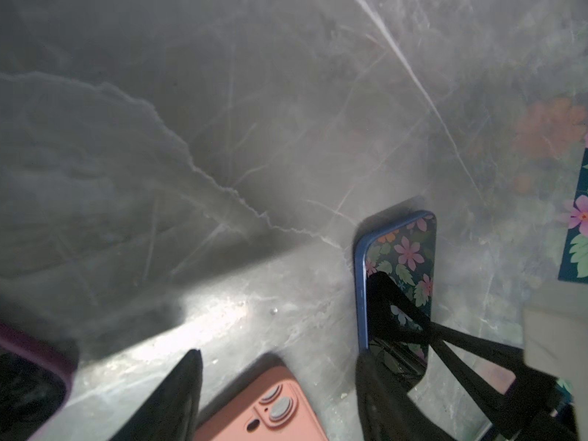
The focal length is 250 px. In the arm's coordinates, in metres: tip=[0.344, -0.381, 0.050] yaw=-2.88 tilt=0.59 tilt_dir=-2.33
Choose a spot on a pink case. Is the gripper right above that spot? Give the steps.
Pink case: pixel (273, 412)
Spot straight below the gripper: (244, 319)
Error right in the picture: about 0.018 m
Error up in the picture: about -0.064 m
Picture right, in the arm's axes = (cos(yaw), sin(yaw)) = (cos(-2.88), sin(-2.88)) = (-0.966, -0.259)
Picture up, in the arm's axes = (-sin(yaw), cos(yaw)) = (0.259, -0.966)
Move = error right * picture right + error up * picture up = 0.018 * (-0.966, -0.259) + (-0.064) * (0.259, -0.966) = (-0.034, 0.057) m
New position = tip + move = (0.344, -0.381) + (-0.034, 0.057) = (0.310, -0.324) m
Length of the move = sqrt((-0.034)^2 + 0.057^2) = 0.066 m
Lined up (within 0.02 m)? 0.066 >= 0.02, so no
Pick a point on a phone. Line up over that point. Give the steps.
Phone: pixel (408, 245)
Spot straight below the gripper: (244, 319)
Error right in the picture: about 0.121 m
Error up in the picture: about 0.022 m
Picture right, in the arm's axes = (cos(yaw), sin(yaw)) = (cos(-2.88), sin(-2.88)) = (-0.966, -0.259)
Picture up, in the arm's axes = (-sin(yaw), cos(yaw)) = (0.259, -0.966)
Move = error right * picture right + error up * picture up = 0.121 * (-0.966, -0.259) + 0.022 * (0.259, -0.966) = (-0.111, -0.053) m
New position = tip + move = (0.344, -0.381) + (-0.111, -0.053) = (0.233, -0.434) m
Length of the move = sqrt((-0.111)^2 + (-0.053)^2) = 0.123 m
Lined up before moving (within 0.02 m)? 0.123 >= 0.02, so no
